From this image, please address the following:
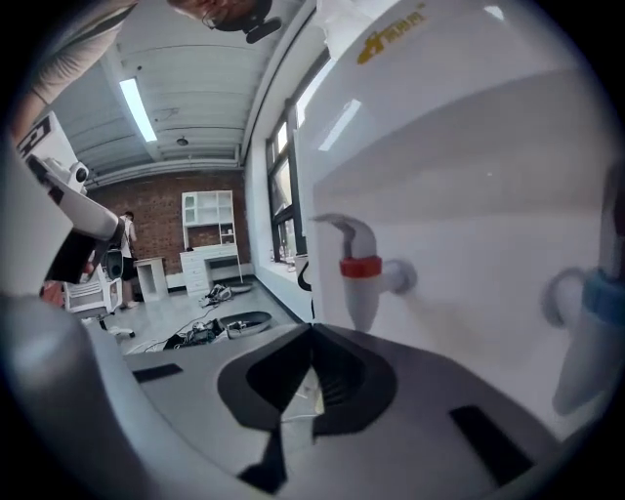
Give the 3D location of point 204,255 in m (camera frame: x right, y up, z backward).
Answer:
(-1.959, -0.086, -2.260)

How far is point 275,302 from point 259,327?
756 mm

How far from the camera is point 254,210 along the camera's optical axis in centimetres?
228.4

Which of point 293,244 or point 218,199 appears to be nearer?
point 293,244

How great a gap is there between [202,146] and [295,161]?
2500 millimetres

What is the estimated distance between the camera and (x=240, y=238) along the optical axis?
3.104m

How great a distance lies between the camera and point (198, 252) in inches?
86.27

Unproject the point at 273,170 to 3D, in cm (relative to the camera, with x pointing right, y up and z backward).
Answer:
(-66.4, 130.1, -217.0)

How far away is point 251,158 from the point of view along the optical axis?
224.6 cm

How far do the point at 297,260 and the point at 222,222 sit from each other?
2.501 m

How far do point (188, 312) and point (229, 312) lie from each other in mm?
594

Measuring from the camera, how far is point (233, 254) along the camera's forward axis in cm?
256.0

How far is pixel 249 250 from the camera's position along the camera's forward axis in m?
3.236

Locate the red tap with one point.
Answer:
(359,269)

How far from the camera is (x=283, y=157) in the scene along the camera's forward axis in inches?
73.11

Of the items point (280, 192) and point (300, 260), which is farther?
point (280, 192)

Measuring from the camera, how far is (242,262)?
10.296ft

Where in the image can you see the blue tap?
(590, 293)

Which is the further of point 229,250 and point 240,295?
point 229,250
